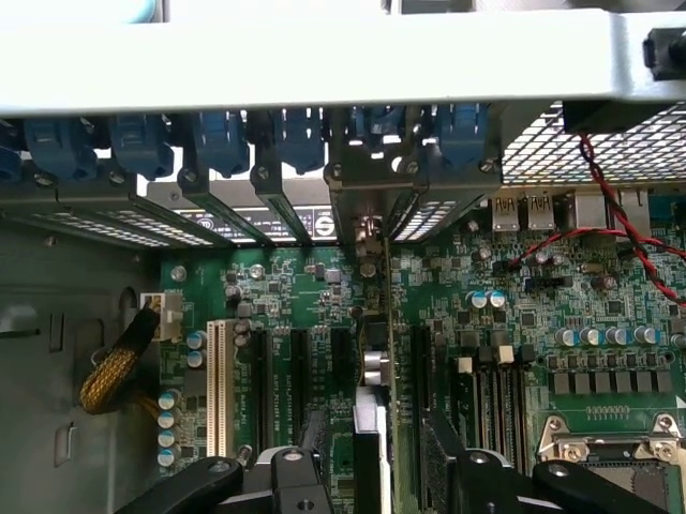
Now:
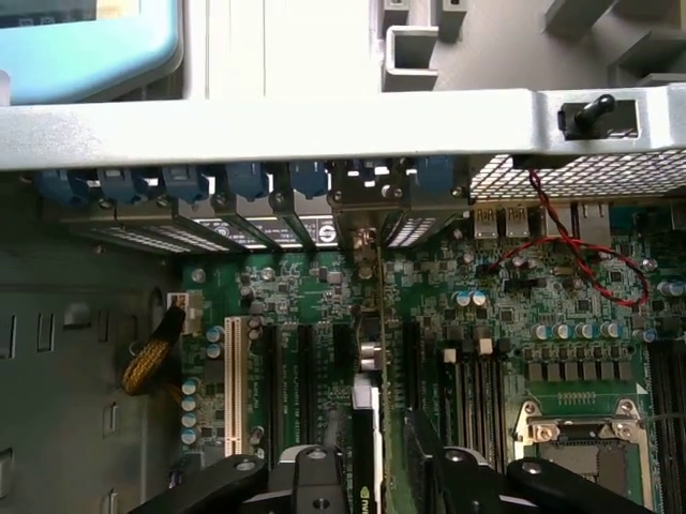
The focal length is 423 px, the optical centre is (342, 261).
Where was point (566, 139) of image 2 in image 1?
[655, 80]
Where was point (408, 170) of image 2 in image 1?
[425, 140]
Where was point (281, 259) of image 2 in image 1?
[272, 255]
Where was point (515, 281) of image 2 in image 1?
[537, 279]
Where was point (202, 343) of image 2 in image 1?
[182, 350]
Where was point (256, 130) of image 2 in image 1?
[224, 65]
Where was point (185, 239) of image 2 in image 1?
[157, 229]
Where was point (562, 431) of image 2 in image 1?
[592, 450]
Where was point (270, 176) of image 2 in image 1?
[252, 146]
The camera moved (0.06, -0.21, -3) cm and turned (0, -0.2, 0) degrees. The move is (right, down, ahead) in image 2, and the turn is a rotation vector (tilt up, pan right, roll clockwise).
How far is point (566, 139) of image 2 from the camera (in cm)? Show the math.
In image 1: (655, 80)
Lens distortion: small
Without the rotation = (655, 80) rotated by (0, 0.2, 0) degrees = (657, 80)
Disparity in x = 657 - 566 = 91 px
Pixels from centre = 657 - 342 = 315 px
Depth = (focal length * move right - pixels from centre * move ahead) / disparity = (423 * 0.06 - 315 * (-3)) / 91 = (25.38 - (-945)) / 91 = 970.38 / 91 = 10.7 cm
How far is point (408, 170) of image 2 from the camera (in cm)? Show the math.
In image 1: (425, 140)
Lens distortion: small
Without the rotation = (425, 140) rotated by (0, 0.2, 0) degrees = (427, 140)
Disparity in y = 140 - 170 = -30 px
Pixels from centre = 140 - 261 = -121 px
Depth = (focal length * move down - pixels from centre * move ahead) / disparity = (423 * (-0.21) - (-121) * (-3)) / (-30) = (-88.83 - 363) / (-30) = -451.83 / (-30) = 15.1 cm
